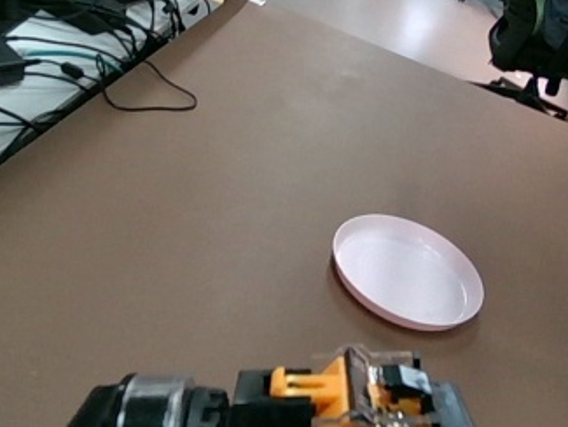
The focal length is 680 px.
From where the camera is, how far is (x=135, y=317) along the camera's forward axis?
0.63 m

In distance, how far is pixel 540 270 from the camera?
88.7 centimetres

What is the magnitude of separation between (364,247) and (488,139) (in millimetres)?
495

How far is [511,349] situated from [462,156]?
0.42 meters

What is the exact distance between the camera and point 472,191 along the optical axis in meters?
1.00

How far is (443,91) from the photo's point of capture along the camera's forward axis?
51.05 inches

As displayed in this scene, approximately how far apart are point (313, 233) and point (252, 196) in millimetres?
88

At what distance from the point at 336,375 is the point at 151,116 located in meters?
0.79

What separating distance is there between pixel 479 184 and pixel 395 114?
0.20 m

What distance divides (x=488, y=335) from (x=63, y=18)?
75.9cm

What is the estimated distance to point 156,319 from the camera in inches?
24.89

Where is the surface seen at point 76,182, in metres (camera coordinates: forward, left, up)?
(0.750, 0.226, 0.035)

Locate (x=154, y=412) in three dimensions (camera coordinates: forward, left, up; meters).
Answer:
(0.142, 0.026, -0.040)

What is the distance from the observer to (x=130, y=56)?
40.34 inches

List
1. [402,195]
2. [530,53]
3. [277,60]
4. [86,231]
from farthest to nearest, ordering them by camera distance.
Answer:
[530,53] → [277,60] → [402,195] → [86,231]

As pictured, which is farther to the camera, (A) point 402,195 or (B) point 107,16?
(B) point 107,16

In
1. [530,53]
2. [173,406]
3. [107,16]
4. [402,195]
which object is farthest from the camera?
[530,53]

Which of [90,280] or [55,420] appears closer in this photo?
[55,420]

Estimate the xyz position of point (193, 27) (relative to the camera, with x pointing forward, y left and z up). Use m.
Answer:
(1.177, 0.159, 0.328)

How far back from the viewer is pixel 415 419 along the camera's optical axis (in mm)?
137

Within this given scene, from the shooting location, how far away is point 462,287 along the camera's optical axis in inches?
31.12

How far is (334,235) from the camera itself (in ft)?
2.57

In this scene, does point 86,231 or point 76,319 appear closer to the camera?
point 76,319
